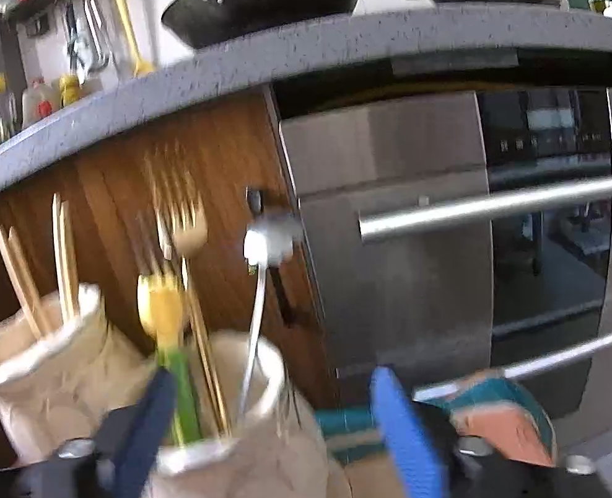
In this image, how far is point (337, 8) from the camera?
21.25 inches

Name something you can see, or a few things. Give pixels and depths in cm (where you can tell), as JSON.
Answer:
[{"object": "yellow-green utensil", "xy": [163, 307], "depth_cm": 16.3}, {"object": "metal spoon", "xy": [259, 301]}, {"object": "steel oven", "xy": [494, 245], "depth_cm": 38.8}, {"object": "chopstick jar", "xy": [54, 369], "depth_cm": 13.1}]

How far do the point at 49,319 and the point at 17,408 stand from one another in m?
0.070

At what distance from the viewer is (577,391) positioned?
463 millimetres

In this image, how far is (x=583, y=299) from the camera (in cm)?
41.2

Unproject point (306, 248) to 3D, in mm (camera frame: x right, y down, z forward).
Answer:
(1, -1, 393)

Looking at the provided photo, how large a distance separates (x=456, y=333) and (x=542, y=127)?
0.850 ft

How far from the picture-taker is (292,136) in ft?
1.159

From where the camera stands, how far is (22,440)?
4.98 inches

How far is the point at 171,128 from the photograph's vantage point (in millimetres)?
348

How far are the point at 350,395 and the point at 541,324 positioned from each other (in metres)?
0.272

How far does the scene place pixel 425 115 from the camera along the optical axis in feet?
1.129

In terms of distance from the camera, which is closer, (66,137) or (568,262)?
(66,137)

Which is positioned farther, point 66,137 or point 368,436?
point 66,137

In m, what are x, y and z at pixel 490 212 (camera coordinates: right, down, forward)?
(0.174, -0.037, 0.329)

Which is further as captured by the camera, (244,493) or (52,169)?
(52,169)

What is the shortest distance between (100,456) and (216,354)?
0.361 ft

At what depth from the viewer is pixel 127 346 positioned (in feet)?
0.603
